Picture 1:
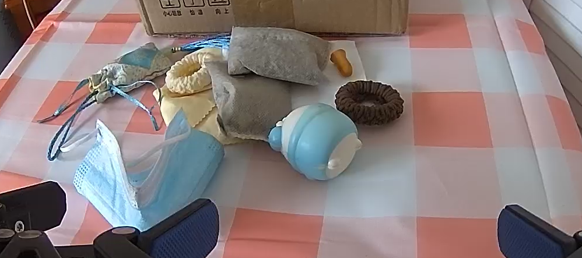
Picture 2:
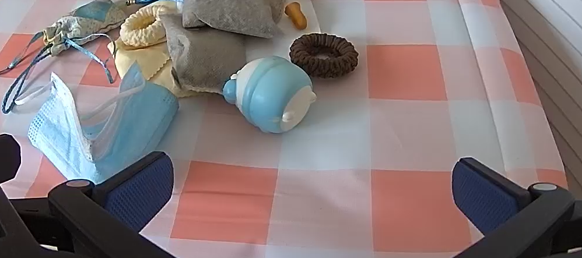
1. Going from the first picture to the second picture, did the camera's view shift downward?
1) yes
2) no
1
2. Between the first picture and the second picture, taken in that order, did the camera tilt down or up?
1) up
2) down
2
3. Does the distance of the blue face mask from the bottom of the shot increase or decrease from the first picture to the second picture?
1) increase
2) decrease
1
